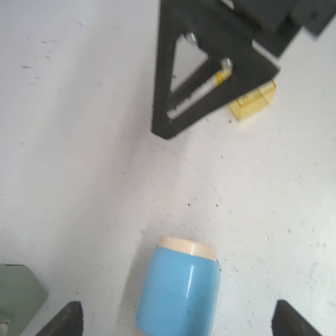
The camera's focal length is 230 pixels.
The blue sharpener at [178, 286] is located 63 millimeters from the end effector's fingertips.
